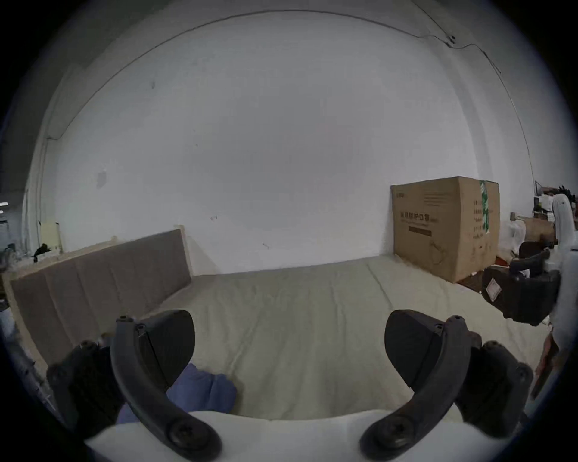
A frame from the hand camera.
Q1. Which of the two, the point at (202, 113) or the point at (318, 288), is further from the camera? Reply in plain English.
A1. The point at (202, 113) is the more distant one.

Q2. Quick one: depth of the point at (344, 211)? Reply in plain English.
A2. It's about 109.4 cm away.

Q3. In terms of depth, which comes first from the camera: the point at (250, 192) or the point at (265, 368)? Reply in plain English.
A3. Looks like the point at (265, 368).

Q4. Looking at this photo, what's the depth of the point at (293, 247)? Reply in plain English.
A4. About 112.0 cm from the camera.

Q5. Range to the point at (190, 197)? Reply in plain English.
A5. About 105.8 cm from the camera.

